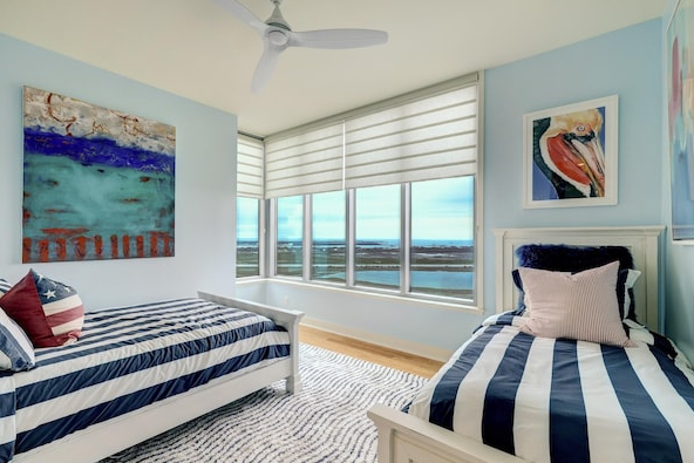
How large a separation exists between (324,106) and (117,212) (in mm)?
2215

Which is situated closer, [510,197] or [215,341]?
[215,341]

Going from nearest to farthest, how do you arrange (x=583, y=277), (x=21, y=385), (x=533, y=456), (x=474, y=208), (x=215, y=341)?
(x=533, y=456) → (x=21, y=385) → (x=583, y=277) → (x=215, y=341) → (x=474, y=208)

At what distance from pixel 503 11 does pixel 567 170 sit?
1.17 m

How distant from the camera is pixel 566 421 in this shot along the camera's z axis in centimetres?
93

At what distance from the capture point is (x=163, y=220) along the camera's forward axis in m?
3.10

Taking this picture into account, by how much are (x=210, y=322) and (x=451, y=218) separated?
2234mm

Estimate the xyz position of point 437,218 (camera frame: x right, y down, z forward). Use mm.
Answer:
(886, -128, 3166)

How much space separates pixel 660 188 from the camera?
2064 mm

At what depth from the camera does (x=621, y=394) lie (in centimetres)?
106

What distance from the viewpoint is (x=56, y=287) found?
196cm

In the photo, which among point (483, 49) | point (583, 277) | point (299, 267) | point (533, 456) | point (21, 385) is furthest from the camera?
point (299, 267)

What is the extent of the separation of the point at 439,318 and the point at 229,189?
8.71 feet

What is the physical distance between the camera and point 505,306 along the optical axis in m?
2.52

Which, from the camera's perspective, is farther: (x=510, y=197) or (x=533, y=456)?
(x=510, y=197)

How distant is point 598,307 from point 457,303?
1388 millimetres

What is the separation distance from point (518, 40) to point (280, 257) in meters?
3.58

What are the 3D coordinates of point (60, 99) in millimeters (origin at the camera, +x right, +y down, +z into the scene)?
(-2209, -1021, 2452)

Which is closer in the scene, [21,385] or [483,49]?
[21,385]

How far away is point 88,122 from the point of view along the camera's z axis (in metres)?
2.61

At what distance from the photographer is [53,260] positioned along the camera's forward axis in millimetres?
2442

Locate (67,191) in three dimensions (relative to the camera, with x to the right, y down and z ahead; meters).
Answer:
(-2.19, -0.31, 2.51)

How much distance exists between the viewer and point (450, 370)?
4.20 feet
